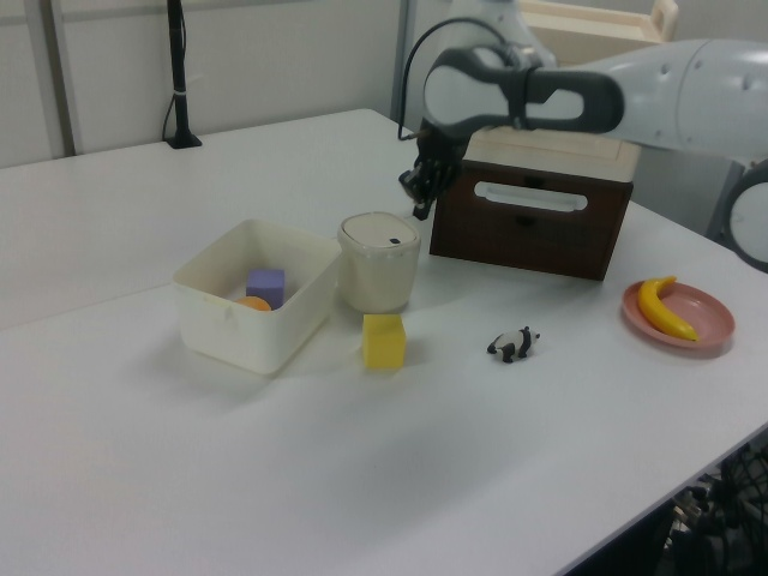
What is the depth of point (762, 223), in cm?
59.1
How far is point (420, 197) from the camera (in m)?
1.089
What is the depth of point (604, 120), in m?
0.723
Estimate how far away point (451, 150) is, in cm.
102.4
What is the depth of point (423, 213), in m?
1.131
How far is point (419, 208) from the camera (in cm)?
112.2
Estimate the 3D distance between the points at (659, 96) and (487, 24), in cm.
27.6
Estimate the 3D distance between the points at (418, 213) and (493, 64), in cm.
33.8
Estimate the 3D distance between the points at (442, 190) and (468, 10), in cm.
29.7
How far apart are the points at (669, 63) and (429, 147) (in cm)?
39.4
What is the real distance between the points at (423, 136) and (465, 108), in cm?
20.8
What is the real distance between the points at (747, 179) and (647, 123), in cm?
13.3
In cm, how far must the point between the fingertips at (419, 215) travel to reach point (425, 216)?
1.2
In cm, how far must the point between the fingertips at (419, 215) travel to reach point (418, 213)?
2.1
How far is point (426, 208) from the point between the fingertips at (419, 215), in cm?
2.8
